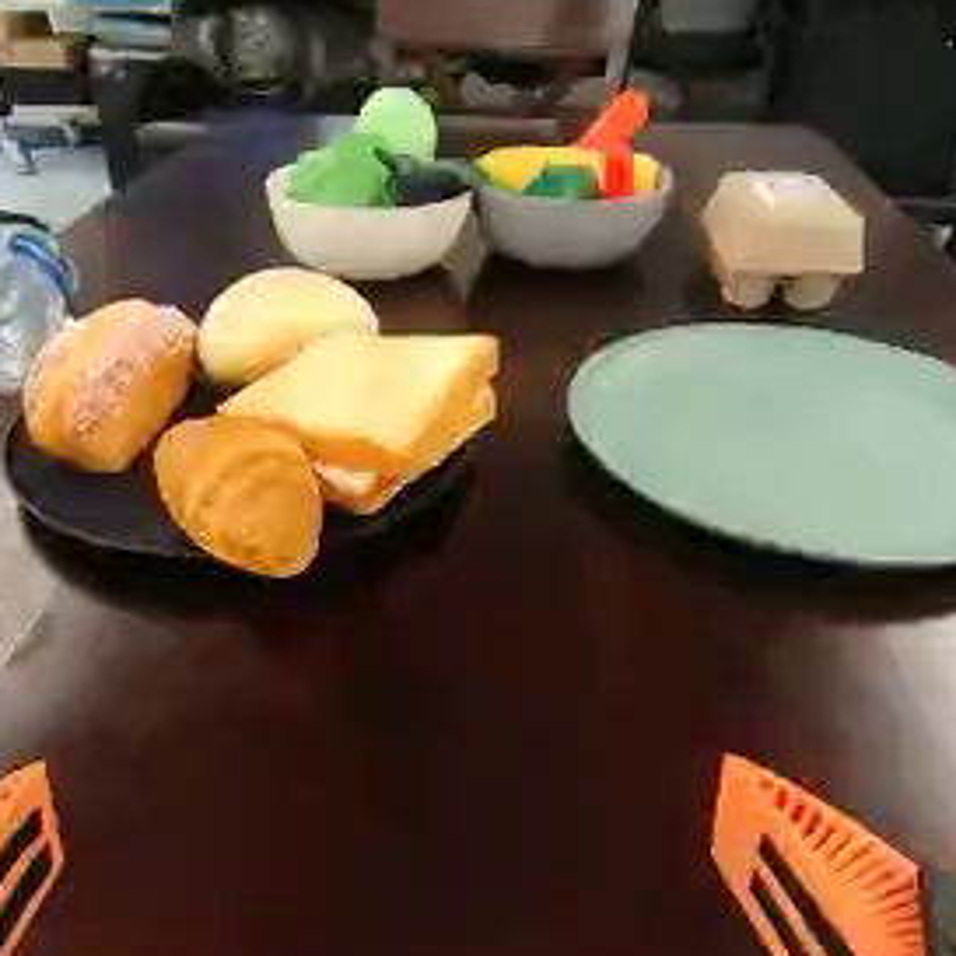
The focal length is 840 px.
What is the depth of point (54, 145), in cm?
377.4
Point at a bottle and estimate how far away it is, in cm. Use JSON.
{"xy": [1, 313], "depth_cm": 49.3}
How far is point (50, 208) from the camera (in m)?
3.123
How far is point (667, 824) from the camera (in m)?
0.277
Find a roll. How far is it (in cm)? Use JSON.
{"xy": [110, 379], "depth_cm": 42.7}
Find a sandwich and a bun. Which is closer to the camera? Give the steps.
Sandwich: at (372, 407), depth ≈ 40.8 cm
Bun: at (278, 320), depth ≈ 49.1 cm
Depths: 40.8 < 49.1
Closer to the camera: sandwich
